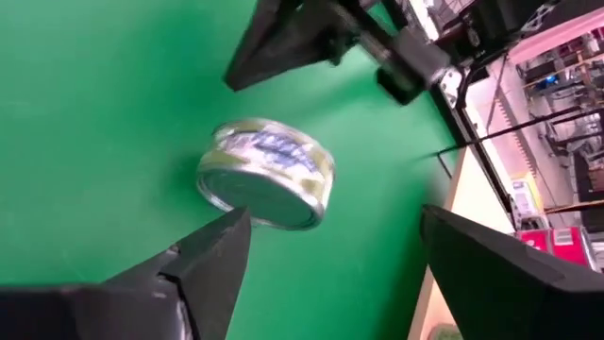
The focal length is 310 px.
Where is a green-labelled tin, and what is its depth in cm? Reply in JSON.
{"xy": [265, 170], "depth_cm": 15.9}
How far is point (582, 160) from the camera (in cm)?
398.1
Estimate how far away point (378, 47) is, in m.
0.176
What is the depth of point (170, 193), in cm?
20.0
